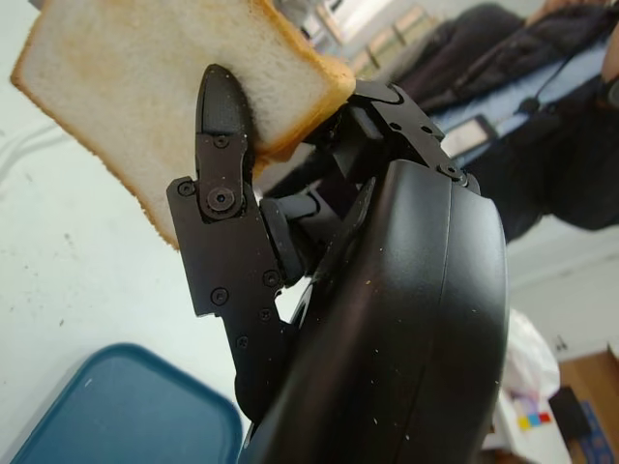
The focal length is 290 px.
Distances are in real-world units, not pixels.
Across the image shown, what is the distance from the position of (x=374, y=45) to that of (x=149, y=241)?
2898mm

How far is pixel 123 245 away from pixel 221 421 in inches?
8.14

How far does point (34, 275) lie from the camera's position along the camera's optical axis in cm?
23.1

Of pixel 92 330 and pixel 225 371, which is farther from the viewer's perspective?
pixel 225 371

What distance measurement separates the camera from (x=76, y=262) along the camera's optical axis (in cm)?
25.9

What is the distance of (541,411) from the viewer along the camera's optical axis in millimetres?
1246

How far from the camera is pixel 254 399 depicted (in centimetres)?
6.4

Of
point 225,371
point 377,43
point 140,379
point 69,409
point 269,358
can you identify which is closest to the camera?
point 269,358

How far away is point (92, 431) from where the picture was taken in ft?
0.70

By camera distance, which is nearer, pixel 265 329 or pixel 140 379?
pixel 265 329

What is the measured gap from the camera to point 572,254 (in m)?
2.62

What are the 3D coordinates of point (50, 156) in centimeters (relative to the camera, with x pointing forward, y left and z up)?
(28.4, 24.6, 7.0)

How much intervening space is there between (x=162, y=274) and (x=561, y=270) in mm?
3499

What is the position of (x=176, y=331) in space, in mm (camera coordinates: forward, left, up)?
(303, 128, -109)

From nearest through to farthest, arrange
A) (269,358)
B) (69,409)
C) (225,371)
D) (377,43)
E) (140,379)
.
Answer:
(269,358), (69,409), (140,379), (225,371), (377,43)

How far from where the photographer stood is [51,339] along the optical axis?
221mm

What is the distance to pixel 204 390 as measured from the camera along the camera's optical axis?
28.9cm

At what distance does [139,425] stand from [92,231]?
18.1 cm

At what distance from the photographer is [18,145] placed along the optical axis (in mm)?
264

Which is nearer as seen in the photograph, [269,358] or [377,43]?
[269,358]

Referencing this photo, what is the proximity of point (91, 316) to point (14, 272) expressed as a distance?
0.217ft

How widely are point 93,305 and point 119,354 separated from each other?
4.8 cm

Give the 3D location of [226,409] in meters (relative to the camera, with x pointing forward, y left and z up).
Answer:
(0.298, 0.075, -0.188)
